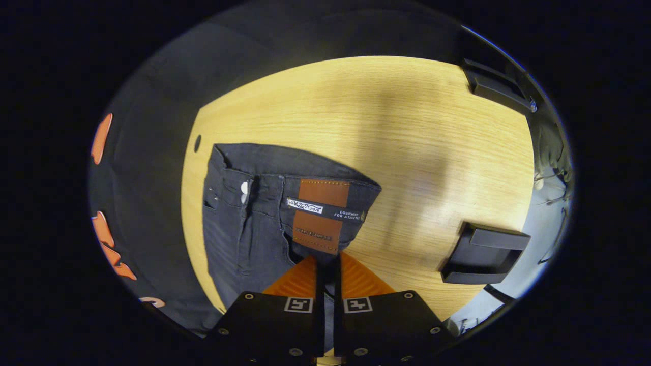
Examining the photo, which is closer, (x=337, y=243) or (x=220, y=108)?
(x=337, y=243)

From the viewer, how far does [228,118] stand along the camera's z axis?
27.3cm

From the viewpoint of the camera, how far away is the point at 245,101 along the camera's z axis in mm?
245

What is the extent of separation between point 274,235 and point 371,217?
10.7 centimetres

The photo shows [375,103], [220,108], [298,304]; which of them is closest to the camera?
[298,304]

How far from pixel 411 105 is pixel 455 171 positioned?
7.5 centimetres

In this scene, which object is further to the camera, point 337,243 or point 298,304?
point 337,243

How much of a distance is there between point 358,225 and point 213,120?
0.443 m

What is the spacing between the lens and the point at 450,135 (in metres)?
0.100

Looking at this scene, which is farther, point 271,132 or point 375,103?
point 271,132

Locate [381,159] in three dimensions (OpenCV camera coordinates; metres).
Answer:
(0.046, -0.026, 0.130)

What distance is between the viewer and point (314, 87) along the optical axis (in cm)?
17.0

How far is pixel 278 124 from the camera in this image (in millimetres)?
193

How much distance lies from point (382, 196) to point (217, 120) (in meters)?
0.406

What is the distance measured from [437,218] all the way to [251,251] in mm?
217

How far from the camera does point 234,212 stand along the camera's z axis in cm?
20.9

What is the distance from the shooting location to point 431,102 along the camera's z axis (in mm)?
106

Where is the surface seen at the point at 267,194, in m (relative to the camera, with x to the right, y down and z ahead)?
(-0.067, 0.009, 0.175)

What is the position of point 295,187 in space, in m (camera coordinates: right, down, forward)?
(-0.030, 0.001, 0.154)

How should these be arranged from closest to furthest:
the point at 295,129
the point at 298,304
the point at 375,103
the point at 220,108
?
the point at 298,304 → the point at 375,103 → the point at 295,129 → the point at 220,108

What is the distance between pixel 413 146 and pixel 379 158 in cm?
3.2

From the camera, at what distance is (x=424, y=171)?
0.113 metres

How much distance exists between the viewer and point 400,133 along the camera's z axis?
0.122 meters
